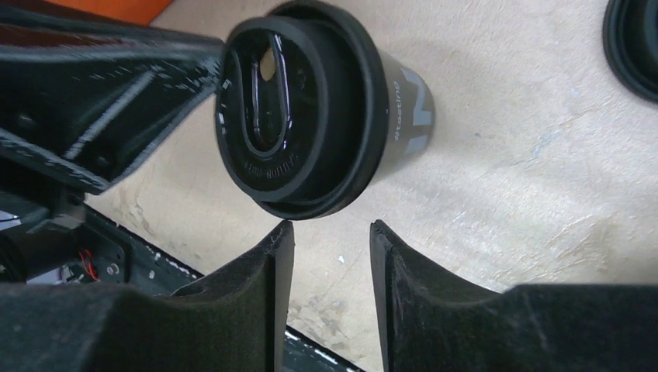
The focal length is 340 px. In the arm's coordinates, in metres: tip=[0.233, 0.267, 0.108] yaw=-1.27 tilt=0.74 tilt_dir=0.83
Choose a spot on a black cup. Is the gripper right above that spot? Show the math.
Black cup: at (325, 108)
Spot straight below the gripper: (392, 177)
Offset right in the image: about 0.011 m, ignoring height (the point only appears left of the landing spot because of the viewpoint)
Offset up in the image: about 0.051 m
Image right, in the arm's axes = (cos(yaw), sin(yaw)) = (cos(-1.27), sin(-1.27)) = (0.296, -0.955)
Image up, in the arm's axes = (-sin(yaw), cos(yaw)) = (0.955, 0.296)
Move = offset right * image right + offset up * image up = 0.011 * (0.296, -0.955) + 0.051 * (0.955, 0.296) = (0.052, 0.005) m
New position = tip + move = (0.233, 0.267) + (0.052, 0.005) = (0.285, 0.272) m
Distance to move = sqrt(0.052^2 + 0.005^2) = 0.052 m
Lined up (within 0.02 m)? 0.052 >= 0.02, so no
